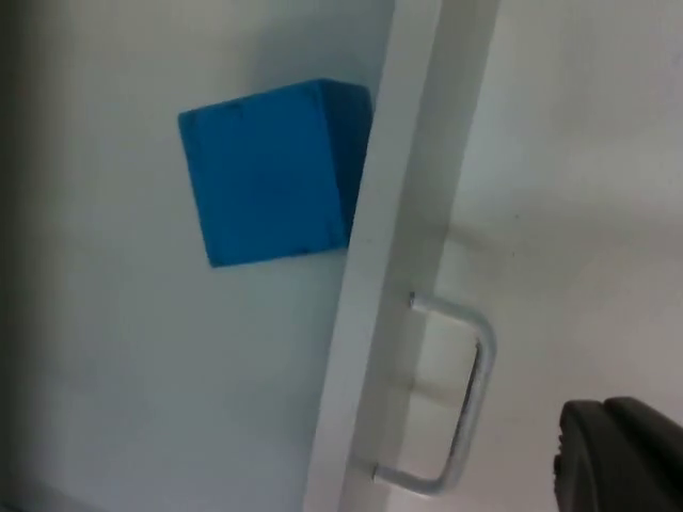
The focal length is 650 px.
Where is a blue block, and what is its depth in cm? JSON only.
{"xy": [272, 172], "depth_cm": 19.7}
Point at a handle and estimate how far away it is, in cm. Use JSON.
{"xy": [469, 402], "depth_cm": 24.3}
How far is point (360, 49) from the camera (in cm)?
24.2
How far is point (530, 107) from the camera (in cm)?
21.6
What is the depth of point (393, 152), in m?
0.167
